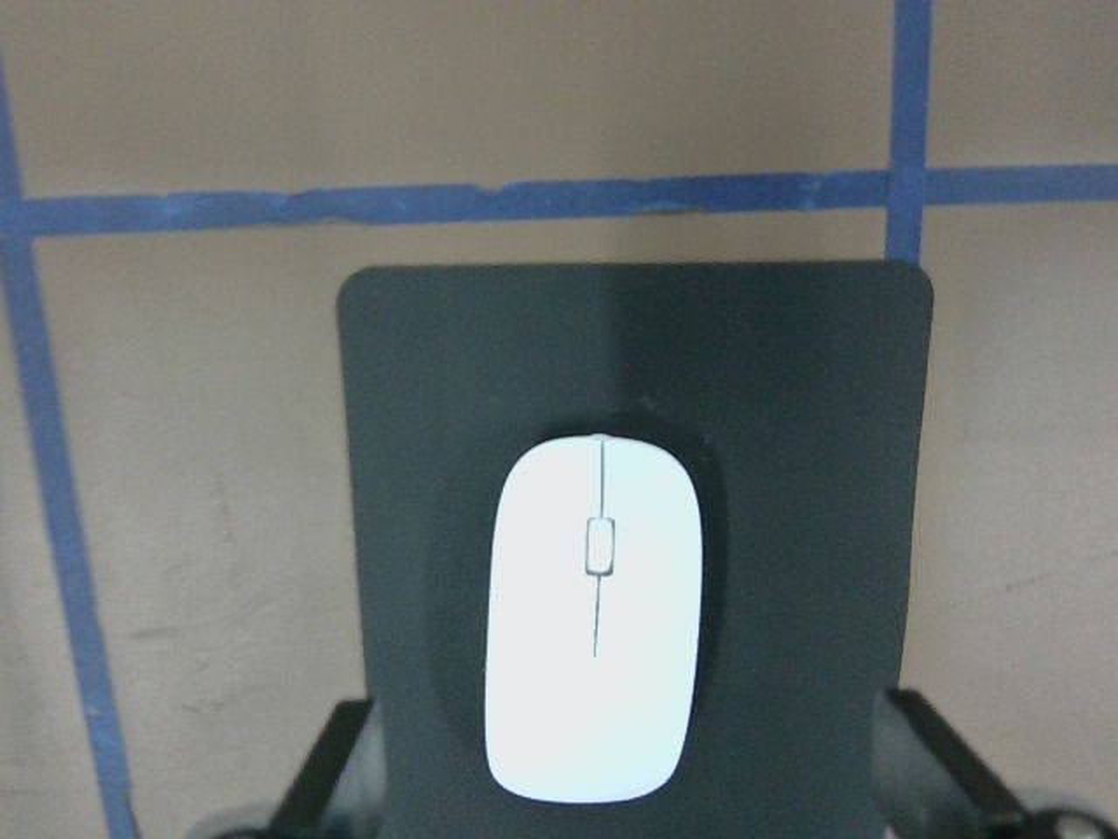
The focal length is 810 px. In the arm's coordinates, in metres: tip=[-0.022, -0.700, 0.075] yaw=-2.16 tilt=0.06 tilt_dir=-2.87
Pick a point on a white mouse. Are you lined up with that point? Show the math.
White mouse: pixel (596, 577)
Spot straight below the gripper: (596, 602)
Gap right in the image ≈ 0.000 m
Gap up in the image ≈ 0.007 m
Image right, in the arm's axes = (cos(yaw), sin(yaw)) = (cos(-2.16), sin(-2.16)) = (-0.556, -0.831)
Image up, in the arm's axes = (-sin(yaw), cos(yaw)) = (0.831, -0.556)
Move = gap right × image right + gap up × image up = 0.000 × (-0.556, -0.831) + 0.007 × (0.831, -0.556) = (0.006, -0.004) m
Target = tip + move = (-0.022, -0.700) + (0.006, -0.004) = (-0.016, -0.704) m
Distance to move = √(0.006² + (-0.004)²) = 0.007 m
Lined up (within 0.02 m)? 0.007 < 0.02, so yes
